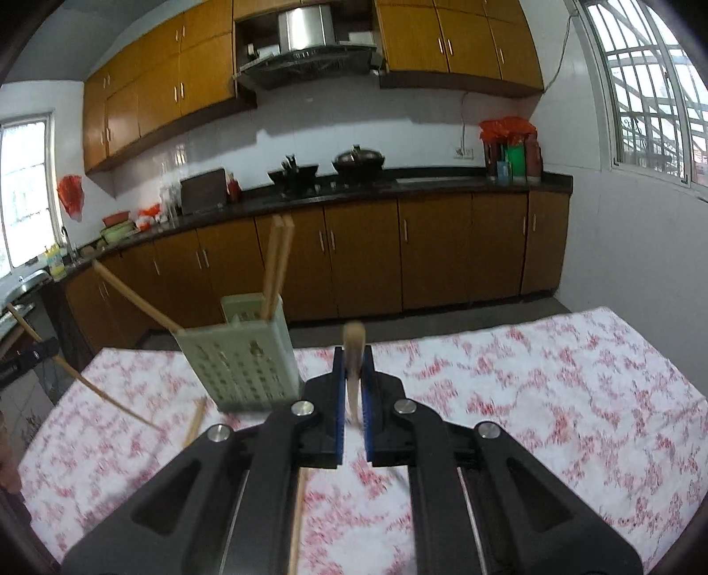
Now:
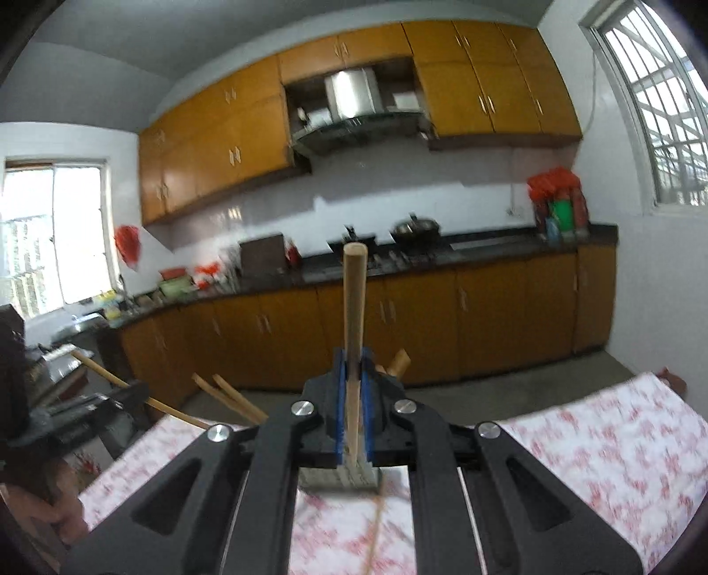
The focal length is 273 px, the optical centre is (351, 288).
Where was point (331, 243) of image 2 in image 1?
[271, 173]
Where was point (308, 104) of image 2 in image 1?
[259, 40]
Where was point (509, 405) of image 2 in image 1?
hidden
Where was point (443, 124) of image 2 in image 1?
[396, 59]
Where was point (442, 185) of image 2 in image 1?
[390, 120]
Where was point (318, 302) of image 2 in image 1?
[256, 232]
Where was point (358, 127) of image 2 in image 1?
[306, 58]
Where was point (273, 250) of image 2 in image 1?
[214, 185]
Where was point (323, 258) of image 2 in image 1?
[264, 191]
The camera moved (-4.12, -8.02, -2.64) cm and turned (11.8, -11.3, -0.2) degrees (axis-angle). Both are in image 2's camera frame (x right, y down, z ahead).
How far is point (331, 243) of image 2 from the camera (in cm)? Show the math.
Match in image 1: (271, 173)
Lens distortion: too large to triangulate
Depth ~ 163.3 cm
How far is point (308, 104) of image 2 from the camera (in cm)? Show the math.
Match in image 1: (259, 40)
Lens distortion: too large to triangulate
Depth ~ 174.9 cm
